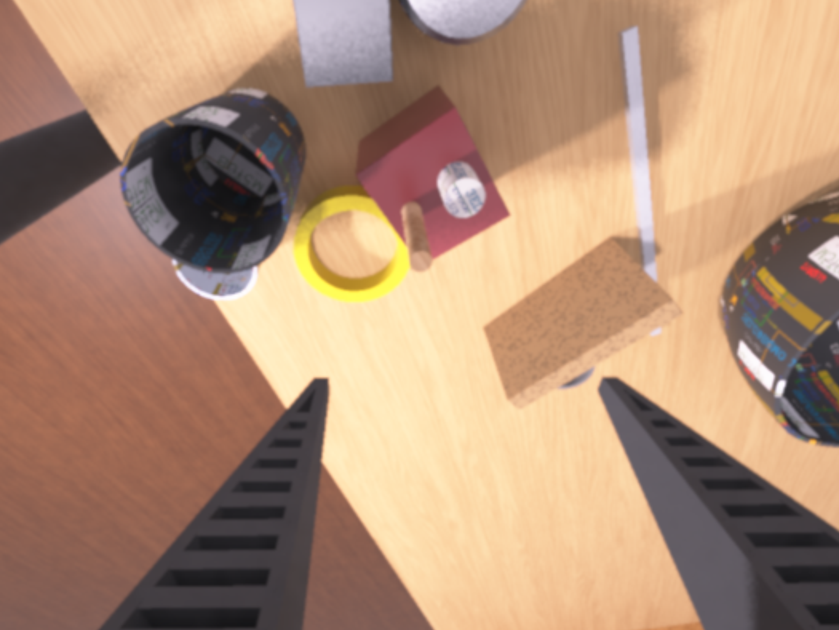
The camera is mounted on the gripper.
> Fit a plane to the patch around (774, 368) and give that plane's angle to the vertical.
About 1°
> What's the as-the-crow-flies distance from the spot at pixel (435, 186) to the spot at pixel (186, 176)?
About 17.1 centimetres
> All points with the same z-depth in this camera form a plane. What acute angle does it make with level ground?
About 37°
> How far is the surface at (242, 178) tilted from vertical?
About 90°
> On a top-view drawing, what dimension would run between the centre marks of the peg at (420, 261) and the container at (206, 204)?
About 11.7 centimetres
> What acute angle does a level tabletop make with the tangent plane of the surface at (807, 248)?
About 76°
